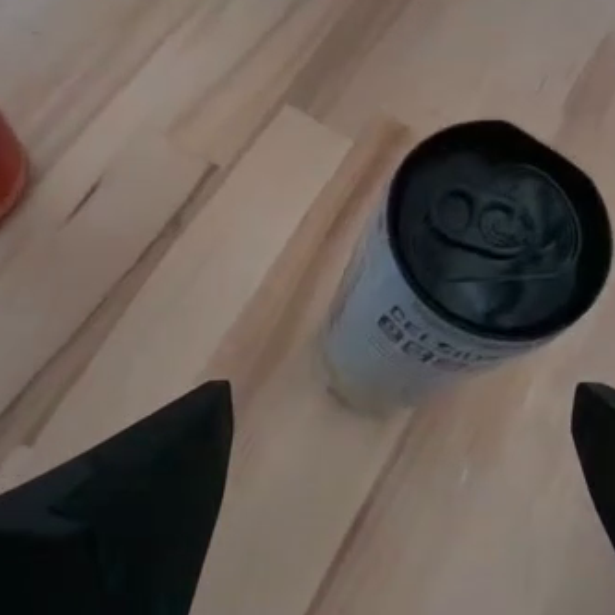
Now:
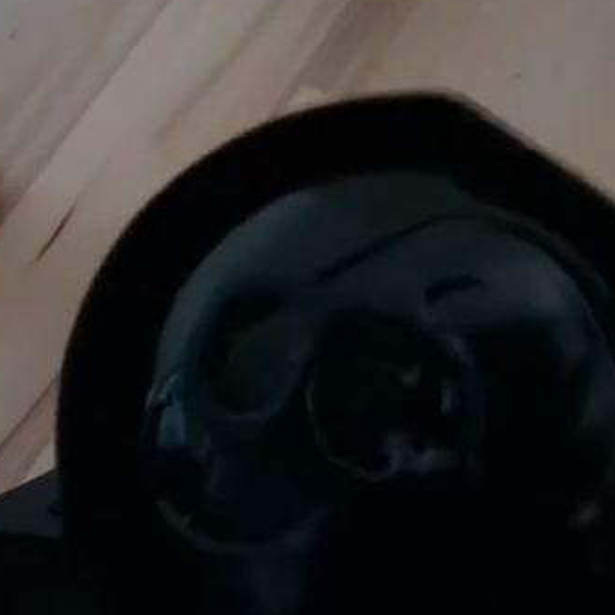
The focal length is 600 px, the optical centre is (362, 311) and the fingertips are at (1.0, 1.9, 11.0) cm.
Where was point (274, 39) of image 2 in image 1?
[261, 68]
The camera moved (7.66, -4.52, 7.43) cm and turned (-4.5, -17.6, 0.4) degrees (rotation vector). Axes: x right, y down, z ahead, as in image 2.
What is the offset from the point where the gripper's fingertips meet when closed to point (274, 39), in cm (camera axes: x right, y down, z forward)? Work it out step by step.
In image 1: (261, 68)
Lens distortion: small
Corrected for the turn = (261, 68) rotated by (4.5, 17.6, -0.4) degrees = (445, 12)
Disparity in x = 445 - 274 = 171 px
Pixels from centre = 445 - 362 = 83 px
Depth = (focal length * move right - pixels from centre * move ahead) / disparity = (600 * 7.66 - 83 * 7.43) / 171 = (4596 - 616.69) / 171 = 3979.31 / 171 = 23.3 cm
Right of the camera = (x - centre x) * depth / focal length = (274 - 362) * 23.3 / 600 = -3.4 cm
Down from the camera = (y - centre y) * depth / focal length = (39 - 311) * 23.3 / 600 = -10.6 cm
From the fingertips = (right, down, depth) - fingertips = (-3.4, -10.6, 23.3) - (1.0, 1.9, 11.0) = (-4.4, -12.5, 12.3) cm
If I closed now, would that point be between the fingertips? no
